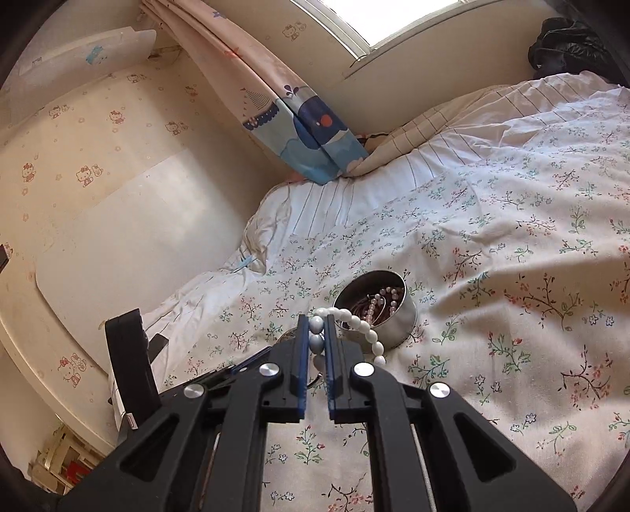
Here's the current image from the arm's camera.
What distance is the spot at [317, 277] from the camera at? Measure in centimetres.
53.9 cm.
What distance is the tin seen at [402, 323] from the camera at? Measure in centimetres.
25.7 cm.
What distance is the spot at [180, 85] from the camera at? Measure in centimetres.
99.0 cm.
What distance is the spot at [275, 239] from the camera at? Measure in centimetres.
80.3 cm.
